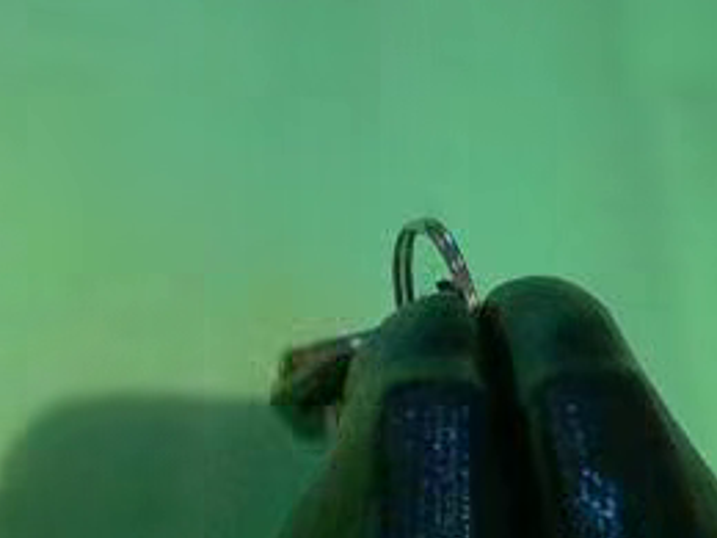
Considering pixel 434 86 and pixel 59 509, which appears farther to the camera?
pixel 434 86

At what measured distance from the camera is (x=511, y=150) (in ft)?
0.66

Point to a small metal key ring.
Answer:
(434, 260)

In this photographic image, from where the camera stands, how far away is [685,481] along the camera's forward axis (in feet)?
0.22

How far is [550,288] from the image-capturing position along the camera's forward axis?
8.9 centimetres

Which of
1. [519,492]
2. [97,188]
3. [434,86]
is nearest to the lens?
[519,492]

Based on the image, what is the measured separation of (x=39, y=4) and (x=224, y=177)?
0.05m

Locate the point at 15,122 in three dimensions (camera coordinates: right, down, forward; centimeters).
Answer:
(-5.3, -2.3, 17.5)

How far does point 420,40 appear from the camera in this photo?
21.2 cm

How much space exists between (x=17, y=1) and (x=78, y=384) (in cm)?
7.4

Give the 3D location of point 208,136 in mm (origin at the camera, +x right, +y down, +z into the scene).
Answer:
(-24, -22, 184)

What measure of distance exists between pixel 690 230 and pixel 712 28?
0.202 ft

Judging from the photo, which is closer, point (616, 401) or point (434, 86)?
point (616, 401)

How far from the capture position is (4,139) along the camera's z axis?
17.2 cm

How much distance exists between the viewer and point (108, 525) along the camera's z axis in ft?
0.47

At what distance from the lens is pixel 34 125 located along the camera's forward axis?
0.18 metres

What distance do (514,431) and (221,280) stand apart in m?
0.10

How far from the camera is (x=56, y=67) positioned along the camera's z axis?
18.3 centimetres
